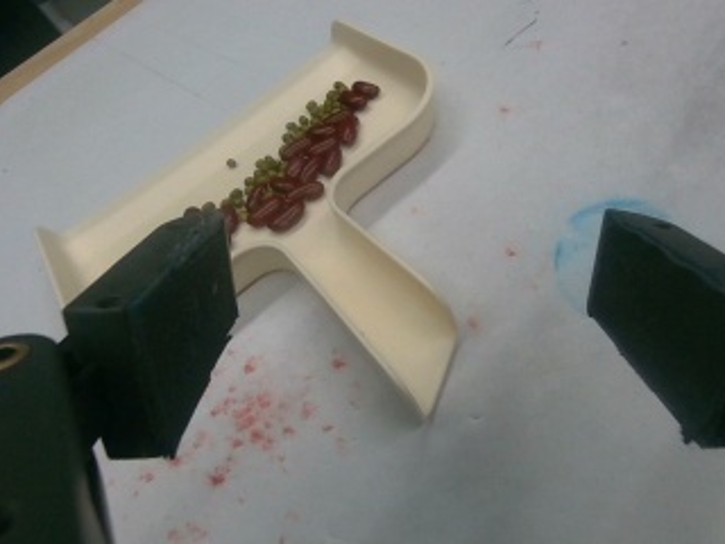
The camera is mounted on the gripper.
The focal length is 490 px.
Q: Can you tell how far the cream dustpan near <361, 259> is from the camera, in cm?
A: about 18.5 cm
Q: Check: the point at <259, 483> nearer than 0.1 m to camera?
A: no
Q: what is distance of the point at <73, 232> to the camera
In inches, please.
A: about 9.6 in
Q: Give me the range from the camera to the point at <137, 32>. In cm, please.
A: about 35.2 cm
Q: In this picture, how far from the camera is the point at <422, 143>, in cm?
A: about 20.5 cm
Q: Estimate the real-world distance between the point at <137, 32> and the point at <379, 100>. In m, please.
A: about 0.224 m
